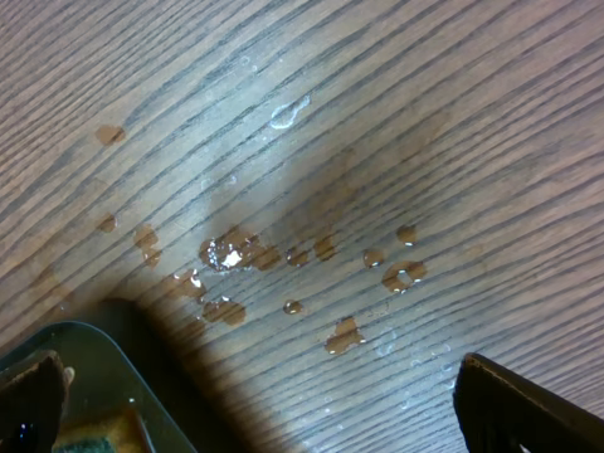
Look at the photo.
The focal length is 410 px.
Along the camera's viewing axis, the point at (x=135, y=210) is 19.7 cm out.
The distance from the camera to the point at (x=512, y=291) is 20.7 cm.
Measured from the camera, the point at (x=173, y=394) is 18.6 cm away.
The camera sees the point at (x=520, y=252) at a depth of 20.3 cm.
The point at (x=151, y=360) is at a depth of 18.5 cm.
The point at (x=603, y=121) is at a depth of 19.2 cm.
